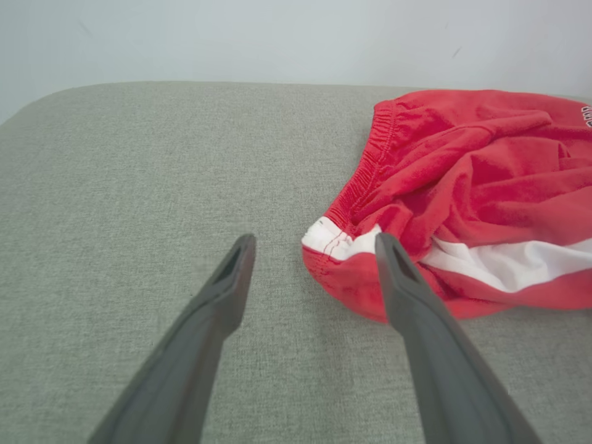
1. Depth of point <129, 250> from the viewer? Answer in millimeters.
194 mm.
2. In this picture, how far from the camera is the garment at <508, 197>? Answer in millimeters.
181 mm.
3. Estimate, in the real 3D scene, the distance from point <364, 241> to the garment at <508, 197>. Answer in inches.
4 in.
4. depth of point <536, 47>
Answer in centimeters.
51 cm.
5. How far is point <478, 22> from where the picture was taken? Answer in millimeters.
478 mm.
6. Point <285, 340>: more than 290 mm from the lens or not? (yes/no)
No.
